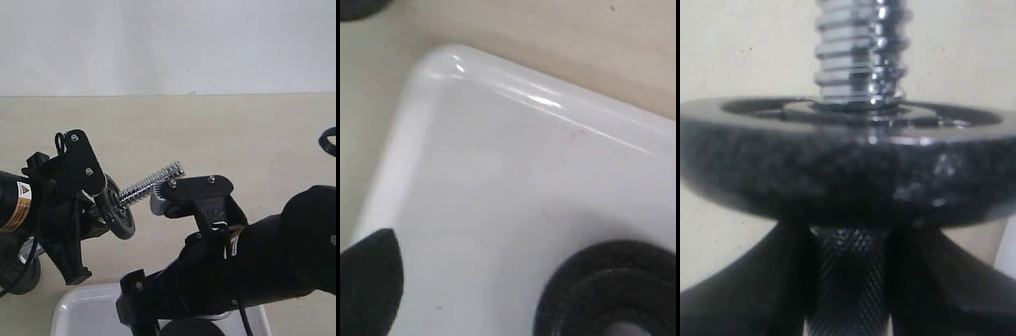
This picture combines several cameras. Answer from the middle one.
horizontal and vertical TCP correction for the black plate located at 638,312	right by 3.1 cm, down by 5.3 cm
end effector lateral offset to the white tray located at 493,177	left by 3.9 cm
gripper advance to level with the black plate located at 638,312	3.4 cm
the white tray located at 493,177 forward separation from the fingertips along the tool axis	9.6 cm
